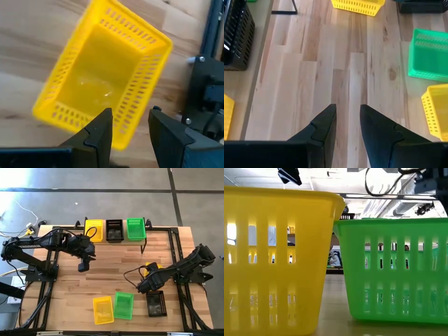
[request] Gripper pointing at the lone yellow basket at pixel x=104, y=91 with under 3 cm of offset from its axis?
[reply] no
[request] Robot self-check: advance 7 cm in gripper direction; still short of the lone yellow basket at pixel x=104, y=91?
[reply] yes
